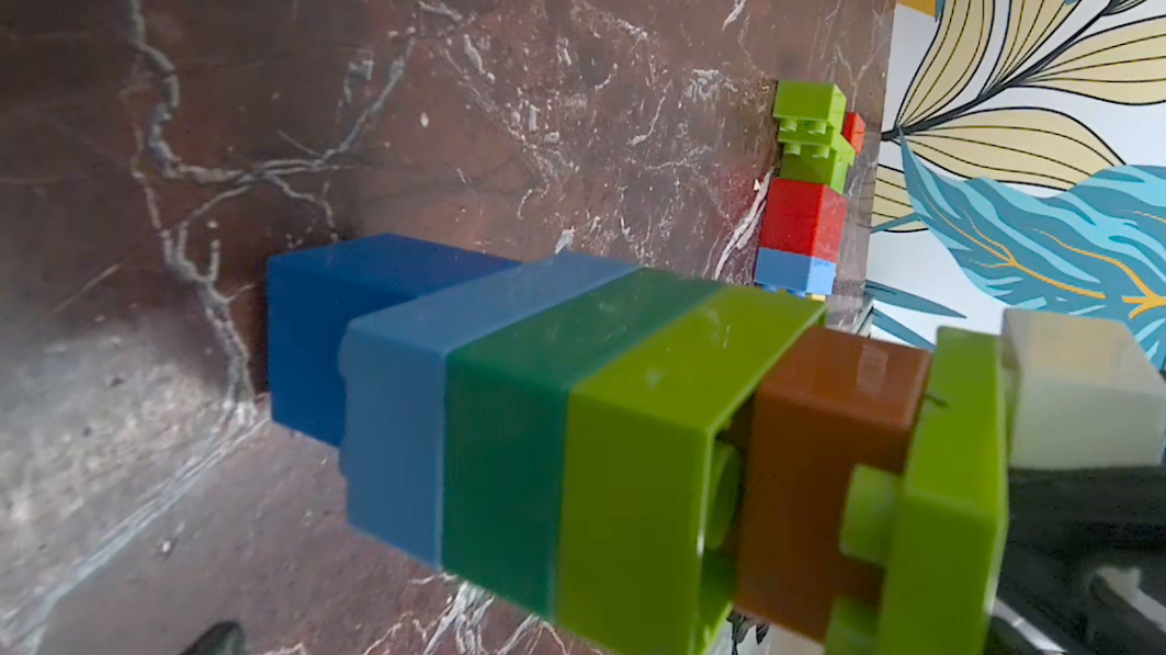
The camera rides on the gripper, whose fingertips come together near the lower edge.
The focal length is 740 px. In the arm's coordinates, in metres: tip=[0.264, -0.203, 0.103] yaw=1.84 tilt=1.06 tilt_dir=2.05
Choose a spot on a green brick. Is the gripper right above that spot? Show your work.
Green brick: pixel (512, 377)
Spot straight below the gripper: (603, 649)
Error right in the image: about 0.002 m
Error up in the image: about 0.031 m
Image right, in the arm's axes = (cos(yaw), sin(yaw)) = (cos(1.84), sin(1.84)) = (-0.266, 0.964)
Image up, in the arm's axes = (-sin(yaw), cos(yaw)) = (-0.964, -0.266)
Move = error right * image right + error up * image up = 0.002 * (-0.266, 0.964) + 0.031 * (-0.964, -0.266) = (-0.030, -0.006) m
Goal = tip + move = (0.264, -0.203) + (-0.030, -0.006) = (0.234, -0.209) m
Length of the move = sqrt((-0.030)^2 + (-0.006)^2) = 0.031 m
Lined up (within 0.02 m)? 0.031 >= 0.02, so no
